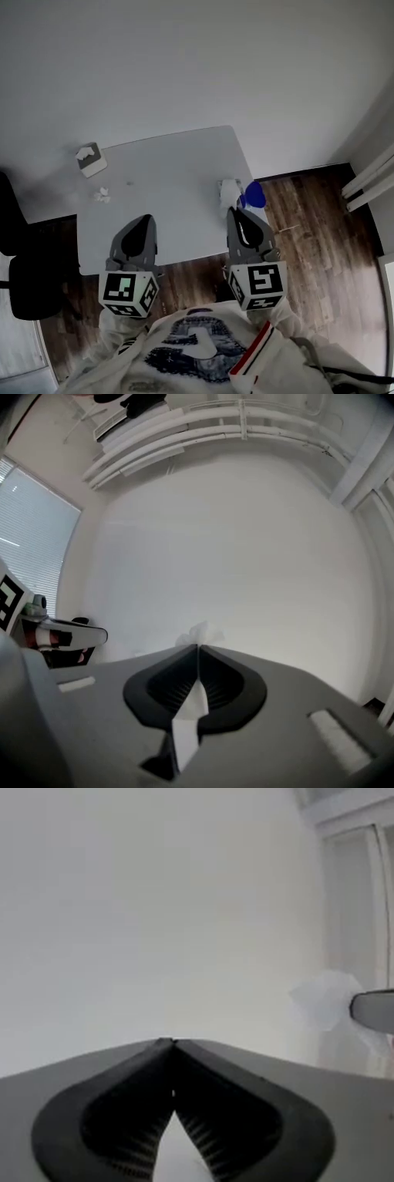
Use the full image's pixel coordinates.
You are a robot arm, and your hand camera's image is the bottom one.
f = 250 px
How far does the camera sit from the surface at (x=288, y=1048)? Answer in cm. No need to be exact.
Roughly 120 cm.
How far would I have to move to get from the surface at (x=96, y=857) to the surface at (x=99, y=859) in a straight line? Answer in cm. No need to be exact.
It's about 1 cm.
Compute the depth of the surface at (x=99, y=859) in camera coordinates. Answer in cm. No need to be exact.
About 52 cm.
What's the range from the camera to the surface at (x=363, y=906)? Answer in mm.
Approximately 1395 mm.
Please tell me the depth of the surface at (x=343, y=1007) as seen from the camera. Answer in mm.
The depth is 196 mm.
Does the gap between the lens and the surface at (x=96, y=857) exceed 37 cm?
Yes.
